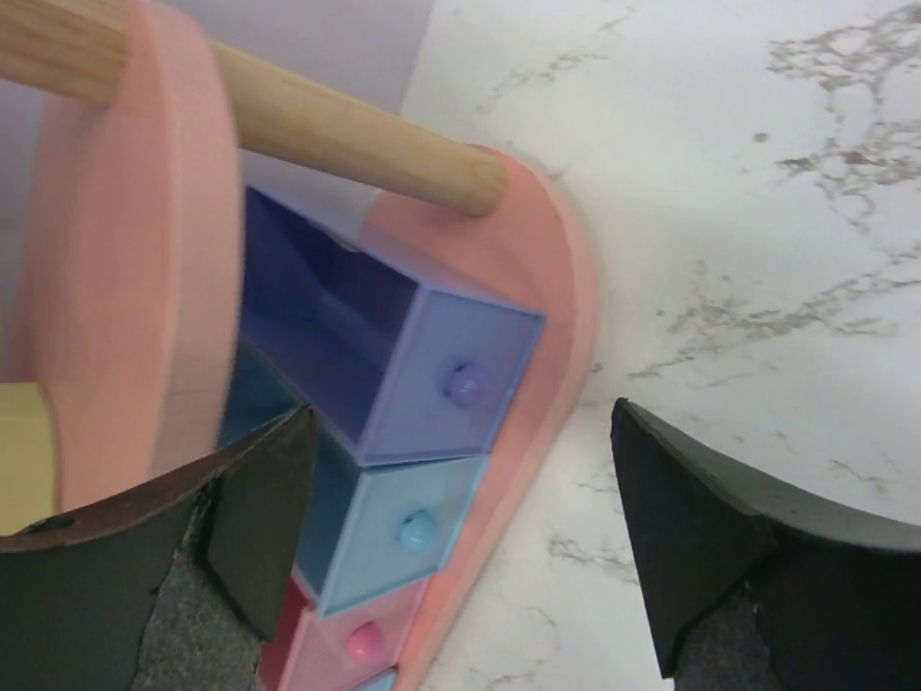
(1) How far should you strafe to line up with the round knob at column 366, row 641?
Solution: left by 0.049 metres
